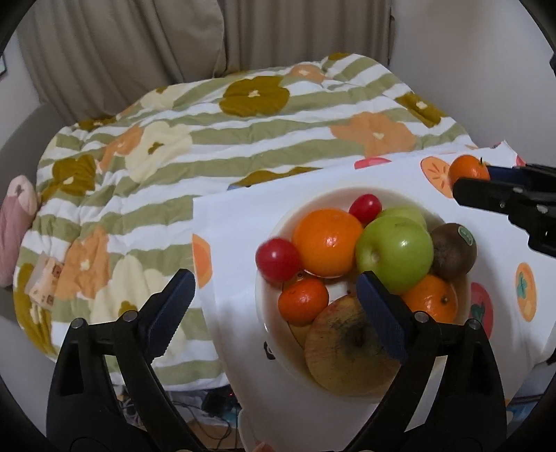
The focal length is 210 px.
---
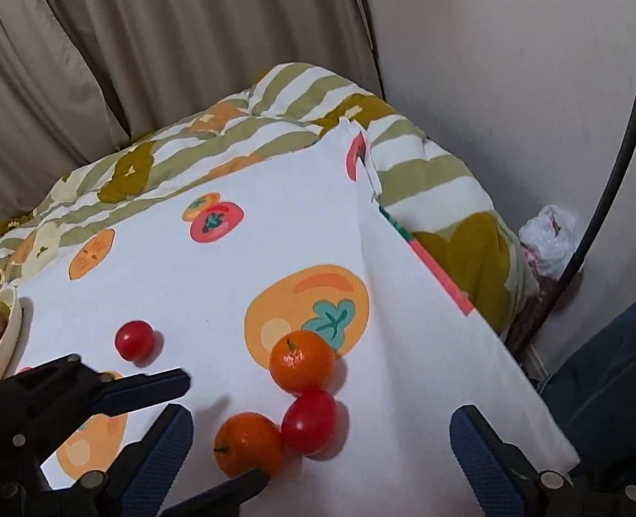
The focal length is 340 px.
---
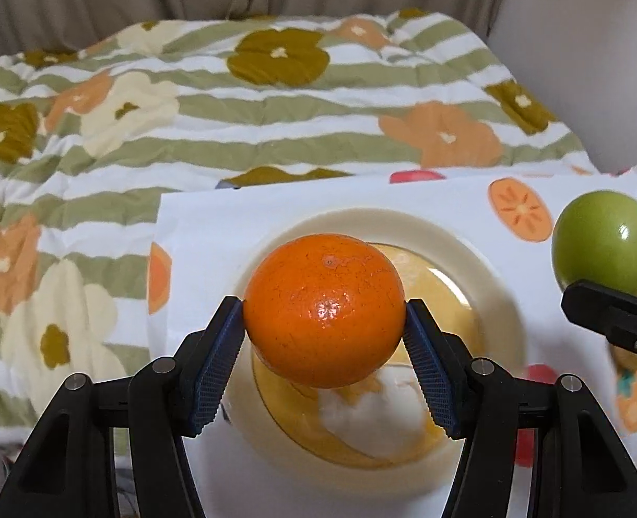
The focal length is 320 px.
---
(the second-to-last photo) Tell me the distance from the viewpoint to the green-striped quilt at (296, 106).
Approximately 94.4 cm.
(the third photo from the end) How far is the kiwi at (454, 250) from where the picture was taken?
Approximately 11.5 cm.
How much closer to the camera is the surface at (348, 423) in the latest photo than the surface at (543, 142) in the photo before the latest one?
36.4 cm.
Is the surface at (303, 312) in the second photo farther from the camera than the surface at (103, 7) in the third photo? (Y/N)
N.
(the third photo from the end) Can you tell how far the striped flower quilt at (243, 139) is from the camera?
Approximately 60.3 cm.
